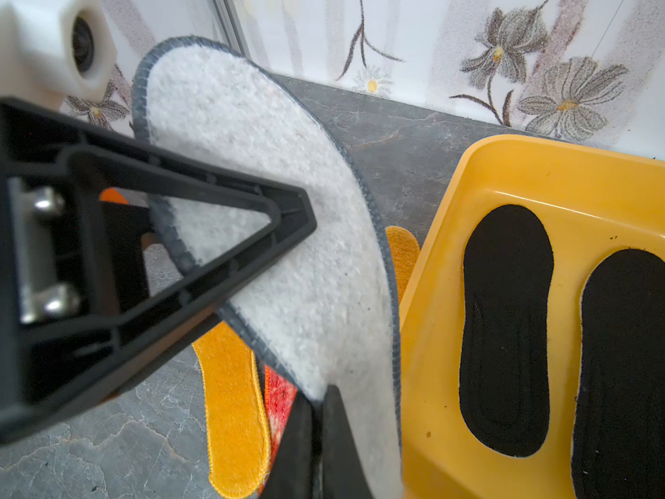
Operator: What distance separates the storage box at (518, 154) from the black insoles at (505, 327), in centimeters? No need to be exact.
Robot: Straight line: 17 centimeters.
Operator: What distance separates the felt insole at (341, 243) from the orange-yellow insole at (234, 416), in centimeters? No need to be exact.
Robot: Straight line: 24 centimeters.
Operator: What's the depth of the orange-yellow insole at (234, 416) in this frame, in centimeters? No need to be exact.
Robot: Estimated at 27 centimeters.
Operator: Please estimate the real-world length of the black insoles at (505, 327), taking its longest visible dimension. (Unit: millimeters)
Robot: I'd put the black insoles at (505, 327) at 230 millimeters.
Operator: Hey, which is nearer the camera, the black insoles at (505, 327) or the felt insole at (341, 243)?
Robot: Should be the felt insole.
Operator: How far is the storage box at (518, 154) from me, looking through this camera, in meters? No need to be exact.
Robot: The storage box at (518, 154) sits about 0.31 meters away.
